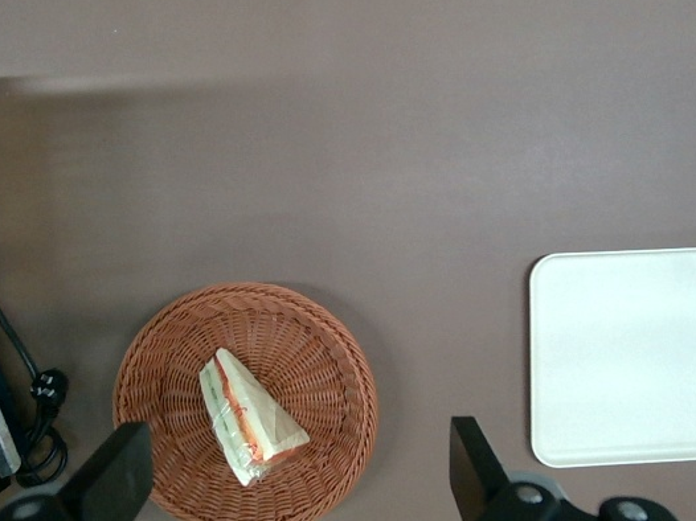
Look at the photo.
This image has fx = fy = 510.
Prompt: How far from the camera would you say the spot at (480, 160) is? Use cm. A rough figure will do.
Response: Approx. 60 centimeters

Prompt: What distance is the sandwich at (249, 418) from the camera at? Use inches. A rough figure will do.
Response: Approx. 21 inches

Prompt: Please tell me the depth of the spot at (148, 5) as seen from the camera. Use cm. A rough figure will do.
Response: Approx. 59 centimeters

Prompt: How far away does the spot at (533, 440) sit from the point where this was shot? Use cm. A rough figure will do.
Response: Approx. 62 centimeters

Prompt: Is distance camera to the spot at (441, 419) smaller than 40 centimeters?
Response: No

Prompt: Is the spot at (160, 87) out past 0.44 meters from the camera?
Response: Yes

